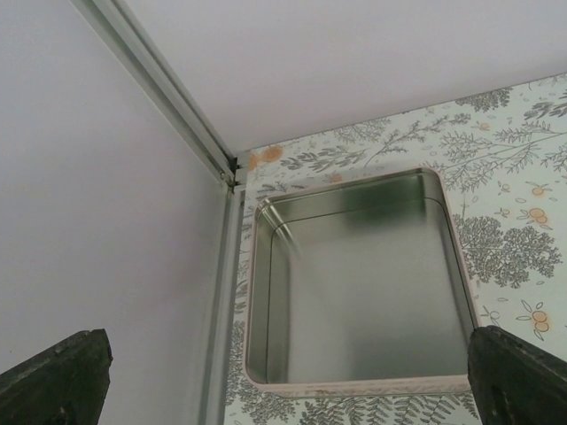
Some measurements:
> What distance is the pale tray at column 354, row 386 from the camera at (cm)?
About 27.8 cm.
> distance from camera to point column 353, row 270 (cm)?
About 38.7 cm.
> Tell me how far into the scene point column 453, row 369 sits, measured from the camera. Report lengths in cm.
About 31.0 cm.
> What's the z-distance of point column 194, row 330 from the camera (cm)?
About 42.5 cm.
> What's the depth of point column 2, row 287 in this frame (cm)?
About 24.4 cm.
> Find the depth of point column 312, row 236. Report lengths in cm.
About 42.5 cm.
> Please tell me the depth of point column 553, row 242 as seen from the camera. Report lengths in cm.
About 32.9 cm.
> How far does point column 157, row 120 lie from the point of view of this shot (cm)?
About 43.4 cm.
